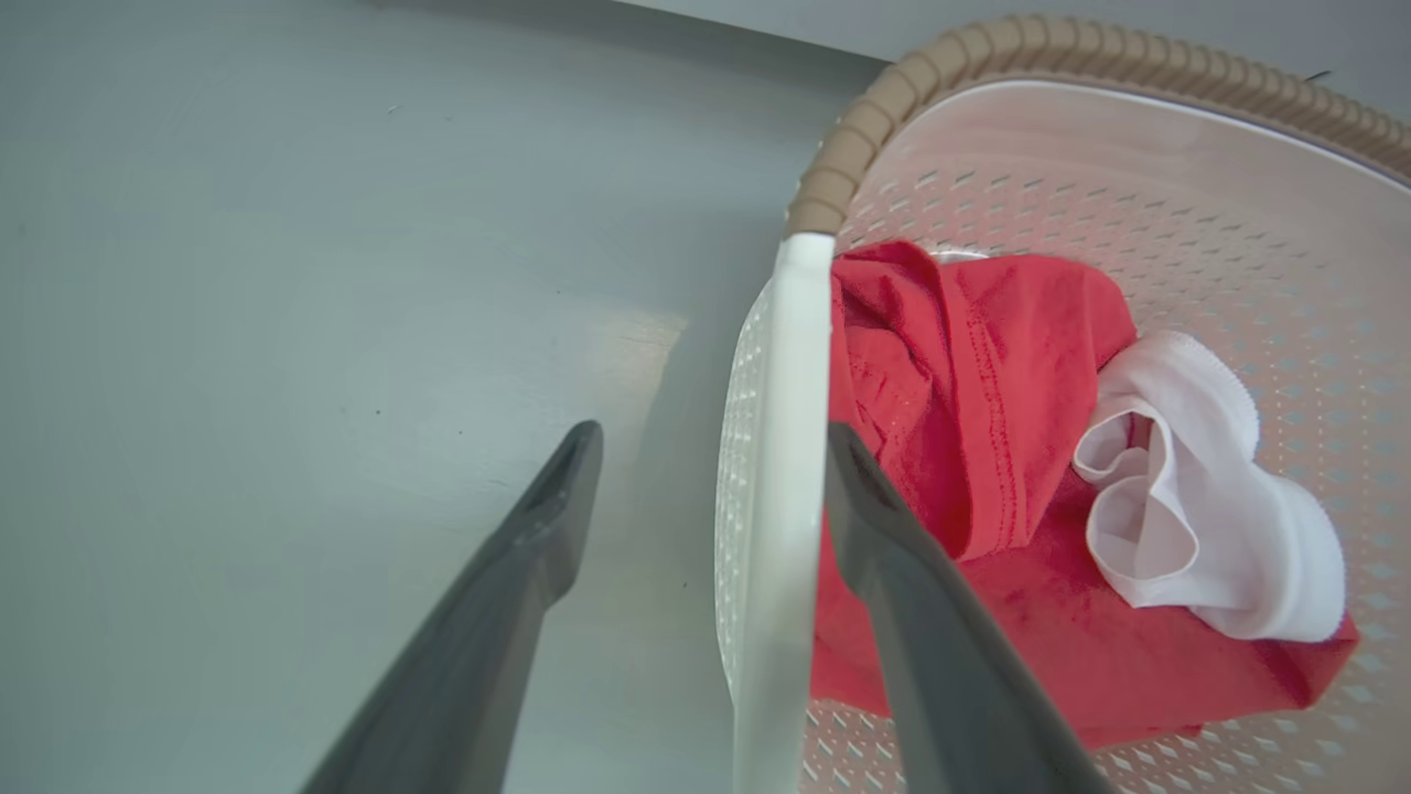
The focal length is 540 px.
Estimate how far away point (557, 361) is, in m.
0.232
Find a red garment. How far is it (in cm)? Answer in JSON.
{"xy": [977, 340], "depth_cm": 18.3}
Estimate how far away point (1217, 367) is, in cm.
19.5
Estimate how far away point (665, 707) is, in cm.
23.8
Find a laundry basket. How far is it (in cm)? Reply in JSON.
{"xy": [1085, 141], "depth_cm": 13.7}
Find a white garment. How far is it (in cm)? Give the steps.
Location: (1213, 538)
Edges: (1103, 370), (1274, 638)
Size in pixels = sqrt((1274 - 1103)^2 + (638 - 370)^2) = 318 px
Actual size: about 10.8 cm
Distance = focal length * actual size / size in pixels = 540 * 10.8 / 318 = 18.3 cm
